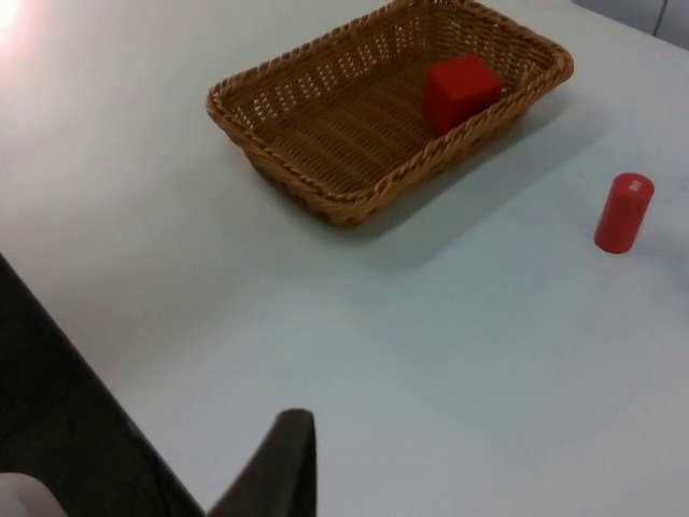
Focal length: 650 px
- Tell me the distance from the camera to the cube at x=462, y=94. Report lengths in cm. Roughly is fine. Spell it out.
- Fifty-six centimetres
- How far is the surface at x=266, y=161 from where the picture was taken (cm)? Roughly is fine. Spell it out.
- Fifty-one centimetres
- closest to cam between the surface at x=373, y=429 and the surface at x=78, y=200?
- The surface at x=373, y=429
